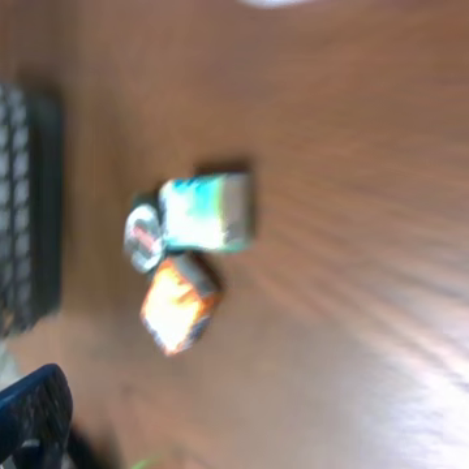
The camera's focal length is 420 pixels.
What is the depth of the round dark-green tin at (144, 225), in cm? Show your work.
Real span ≈ 7.0 cm
Edge pixels: (144, 196), (144, 272)
Span in pixels = 272 − 196 = 76 px
Distance from the camera = focal length × real span / span in pixels = 420 × 7.0 / 76 = 38.7 cm
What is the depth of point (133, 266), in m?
0.452
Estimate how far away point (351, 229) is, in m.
0.252
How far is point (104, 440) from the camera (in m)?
0.566
